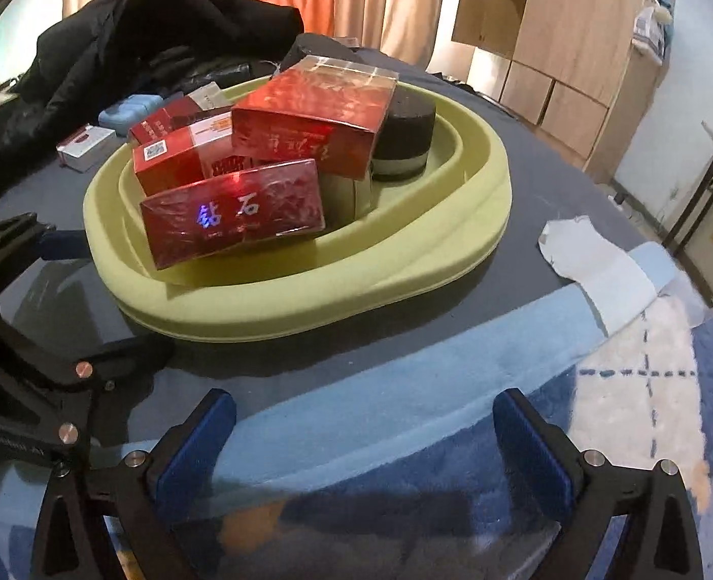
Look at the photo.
The photo places pixel 107,379 at a depth of 8 cm.
Of the pair pixel 301,102 and pixel 185,121, the one farther out is pixel 185,121.
Pixel 301,102 and pixel 469,40 are 209 cm apart.
The camera depth at pixel 469,40 is 140 cm.
Pixel 185,121 lies at a distance from pixel 219,171 of about 7 cm.
